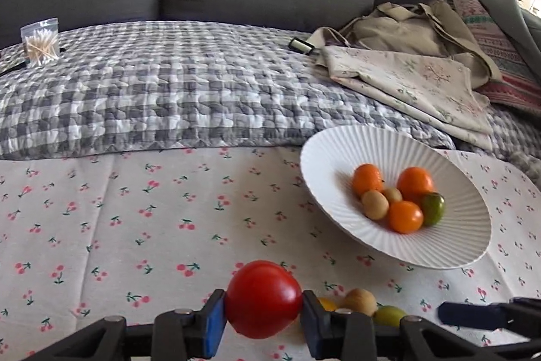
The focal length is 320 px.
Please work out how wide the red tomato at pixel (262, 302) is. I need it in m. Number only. 0.035
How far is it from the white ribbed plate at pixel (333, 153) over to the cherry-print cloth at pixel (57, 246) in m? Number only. 0.297
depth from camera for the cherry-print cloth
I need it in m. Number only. 0.246
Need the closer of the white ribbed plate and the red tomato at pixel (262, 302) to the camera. red tomato
